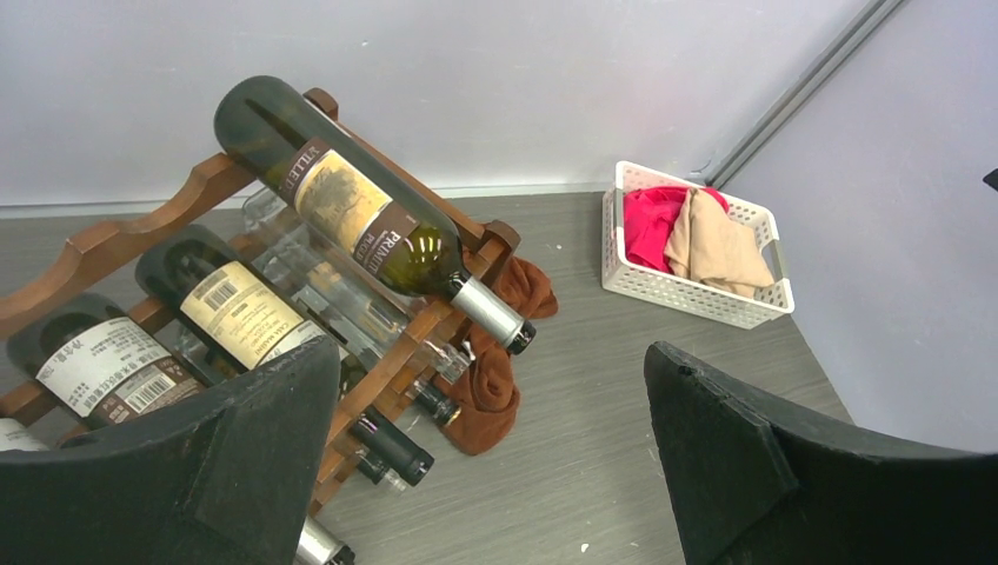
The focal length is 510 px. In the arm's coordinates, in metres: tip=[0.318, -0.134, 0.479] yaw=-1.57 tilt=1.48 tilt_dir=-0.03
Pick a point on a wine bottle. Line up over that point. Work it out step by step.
Wine bottle: at (192, 271)
Going straight down, the gripper lands at: (367, 551)
Offset right in the picture ≈ -0.182 m
Offset up in the picture ≈ 0.175 m
Picture right, in the arm's axes = (cos(yaw), sin(yaw)) = (cos(-1.57), sin(-1.57)) = (0.001, -1.000)
Picture up, in the arm's axes = (-sin(yaw), cos(yaw)) = (1.000, 0.001)
Move = offset right × picture right + offset up × picture up = -0.182 × (0.001, -1.000) + 0.175 × (1.000, 0.001) = (0.175, 0.182) m
Target = tip + move = (0.318, -0.134) + (0.175, 0.182) = (0.493, 0.048) m
Distance to move = √(0.175² + 0.182²) = 0.252 m
Lined up to begin with (within 0.02 m)? 0.252 ≥ 0.02, so no
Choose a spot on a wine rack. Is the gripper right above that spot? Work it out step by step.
Wine rack: at (108, 244)
Going straight down, the gripper lands at: (367, 551)
Offset right in the picture ≈ -0.214 m
Offset up in the picture ≈ 0.147 m
Picture right, in the arm's axes = (cos(yaw), sin(yaw)) = (cos(-1.57), sin(-1.57)) = (0.001, -1.000)
Picture up, in the arm's axes = (-sin(yaw), cos(yaw)) = (1.000, 0.001)
Move = offset right × picture right + offset up × picture up = -0.214 × (0.001, -1.000) + 0.147 × (1.000, 0.001) = (0.147, 0.214) m
Target = tip + move = (0.318, -0.134) + (0.147, 0.214) = (0.465, 0.080) m
Distance to move = √(0.147² + 0.214²) = 0.260 m
Lined up (within 0.02 m)? 0.260 ≥ 0.02, so no
